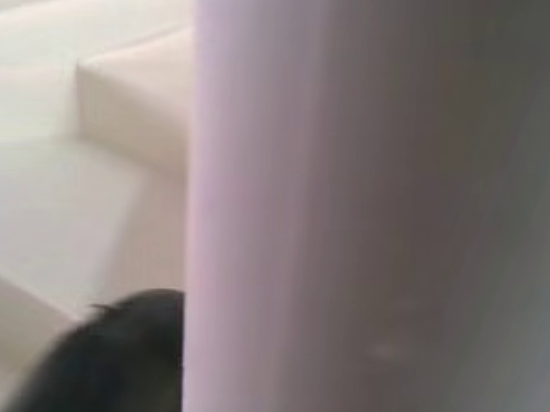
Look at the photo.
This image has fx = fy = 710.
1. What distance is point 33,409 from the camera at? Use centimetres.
Approx. 6.4 cm.
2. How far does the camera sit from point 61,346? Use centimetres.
Approx. 7.3 cm.
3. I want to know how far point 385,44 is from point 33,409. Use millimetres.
Approx. 45 mm.
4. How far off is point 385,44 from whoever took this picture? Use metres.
Approx. 0.045 m.
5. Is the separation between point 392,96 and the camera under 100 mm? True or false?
True.
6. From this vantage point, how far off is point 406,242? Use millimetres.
Approx. 49 mm.
